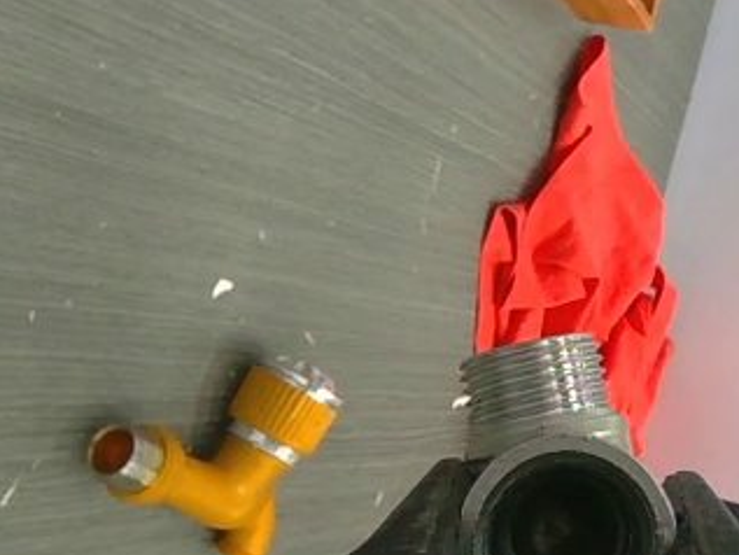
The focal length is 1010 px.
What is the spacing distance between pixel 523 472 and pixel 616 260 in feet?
1.88

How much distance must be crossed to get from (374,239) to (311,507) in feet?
0.42

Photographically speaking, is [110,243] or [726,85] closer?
[110,243]

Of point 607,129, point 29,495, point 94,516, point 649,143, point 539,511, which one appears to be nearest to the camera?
point 539,511

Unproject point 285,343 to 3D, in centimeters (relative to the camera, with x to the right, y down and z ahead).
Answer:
(-3.3, 2.8, 43.6)

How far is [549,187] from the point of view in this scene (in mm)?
594

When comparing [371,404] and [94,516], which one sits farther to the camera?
[371,404]

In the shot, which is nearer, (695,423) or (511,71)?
(511,71)

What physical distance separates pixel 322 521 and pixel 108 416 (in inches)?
6.31

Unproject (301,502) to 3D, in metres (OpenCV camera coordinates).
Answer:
(-0.030, 0.104, 0.473)

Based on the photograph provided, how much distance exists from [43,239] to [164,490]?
9.2cm

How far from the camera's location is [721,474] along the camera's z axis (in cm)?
79.0

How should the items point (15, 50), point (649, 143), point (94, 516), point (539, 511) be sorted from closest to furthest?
point (539, 511) < point (15, 50) < point (94, 516) < point (649, 143)

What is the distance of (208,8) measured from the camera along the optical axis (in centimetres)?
36.2

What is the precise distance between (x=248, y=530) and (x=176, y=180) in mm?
141

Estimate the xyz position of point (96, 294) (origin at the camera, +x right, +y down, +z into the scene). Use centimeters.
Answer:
(-8.5, 0.7, 34.8)

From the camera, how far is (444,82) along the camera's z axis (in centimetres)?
49.8

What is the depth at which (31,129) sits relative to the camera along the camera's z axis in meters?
0.32

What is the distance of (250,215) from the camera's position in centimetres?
40.1

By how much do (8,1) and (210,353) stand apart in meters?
0.15

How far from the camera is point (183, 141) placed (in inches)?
14.36

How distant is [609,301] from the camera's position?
678 mm

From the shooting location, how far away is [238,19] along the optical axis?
375 millimetres
